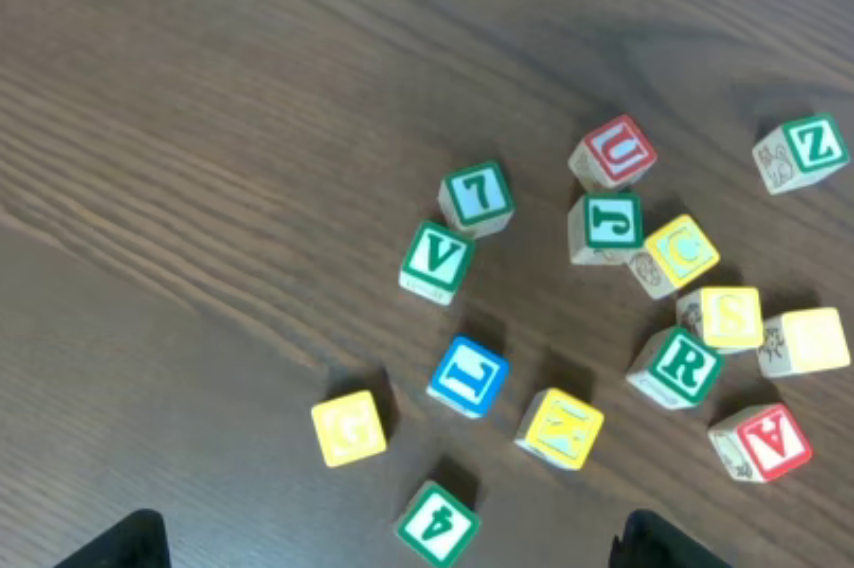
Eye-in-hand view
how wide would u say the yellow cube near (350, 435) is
Around 1.2 in.
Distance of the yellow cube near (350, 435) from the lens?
Around 13.0 in.
